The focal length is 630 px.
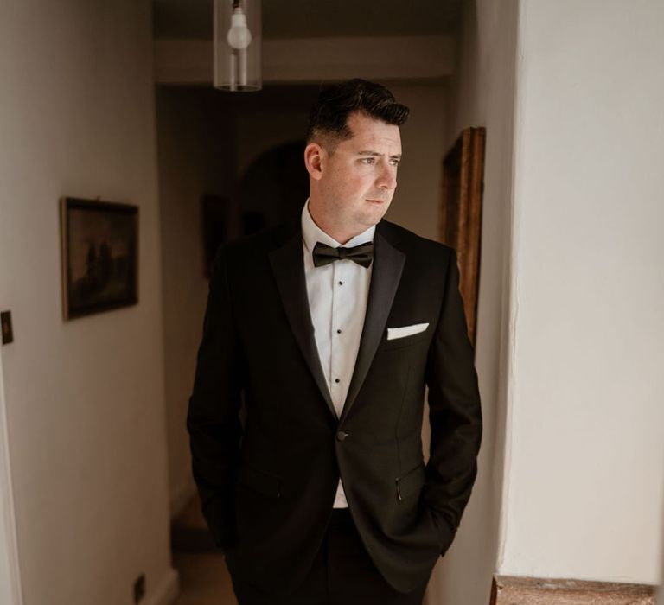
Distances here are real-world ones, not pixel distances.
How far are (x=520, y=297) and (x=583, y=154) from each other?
340 millimetres

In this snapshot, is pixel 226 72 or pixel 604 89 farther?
pixel 226 72

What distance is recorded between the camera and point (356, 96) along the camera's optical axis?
4.38 ft

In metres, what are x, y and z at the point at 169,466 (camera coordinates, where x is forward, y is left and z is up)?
(4.34, 1.11, -1.12)

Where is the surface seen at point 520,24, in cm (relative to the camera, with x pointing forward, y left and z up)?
(137, -41, 60)

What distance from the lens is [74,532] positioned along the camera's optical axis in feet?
7.66

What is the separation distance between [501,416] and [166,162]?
3.13m

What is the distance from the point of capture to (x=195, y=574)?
3.64m

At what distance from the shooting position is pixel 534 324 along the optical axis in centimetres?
144

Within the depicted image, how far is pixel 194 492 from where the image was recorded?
15.3 ft

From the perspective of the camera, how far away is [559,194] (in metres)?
1.40

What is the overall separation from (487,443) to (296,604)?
2.14ft

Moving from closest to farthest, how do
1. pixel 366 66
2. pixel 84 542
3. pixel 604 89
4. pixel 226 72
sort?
pixel 604 89 → pixel 226 72 → pixel 84 542 → pixel 366 66

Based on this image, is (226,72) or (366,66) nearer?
(226,72)

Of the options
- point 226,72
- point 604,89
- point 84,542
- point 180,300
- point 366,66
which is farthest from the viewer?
point 180,300

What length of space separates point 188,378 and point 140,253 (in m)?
1.90

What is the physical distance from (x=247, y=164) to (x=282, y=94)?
2.85ft

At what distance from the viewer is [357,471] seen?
1488 millimetres

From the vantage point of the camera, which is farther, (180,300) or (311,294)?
(180,300)

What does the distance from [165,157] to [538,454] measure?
3.22m

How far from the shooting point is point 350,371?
58.5 inches

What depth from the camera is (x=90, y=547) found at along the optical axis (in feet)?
8.07

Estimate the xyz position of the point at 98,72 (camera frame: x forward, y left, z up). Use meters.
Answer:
(2.46, 0.91, 0.90)
